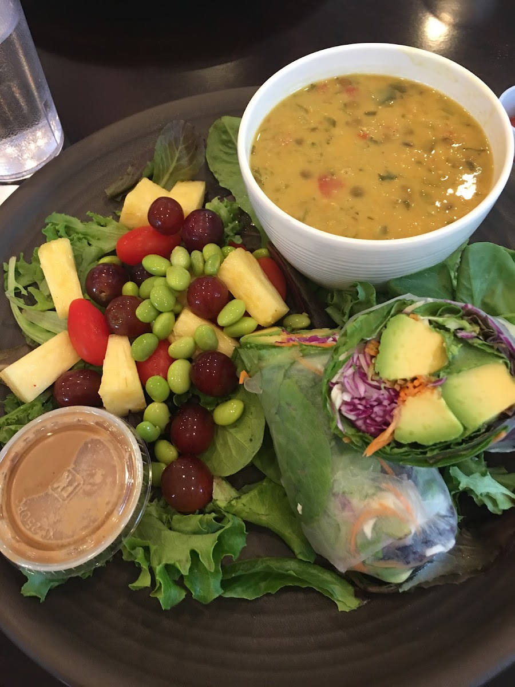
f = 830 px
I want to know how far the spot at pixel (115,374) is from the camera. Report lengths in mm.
I'd say 368 mm.
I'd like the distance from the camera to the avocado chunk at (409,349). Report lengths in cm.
Roughly 30.5 cm.
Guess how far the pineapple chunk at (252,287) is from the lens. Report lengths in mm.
That's 384 mm.
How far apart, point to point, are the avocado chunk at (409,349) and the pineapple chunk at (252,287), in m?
Somewhere around 0.102 m.
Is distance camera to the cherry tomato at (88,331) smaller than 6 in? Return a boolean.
False
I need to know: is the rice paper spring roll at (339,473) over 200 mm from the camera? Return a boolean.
True
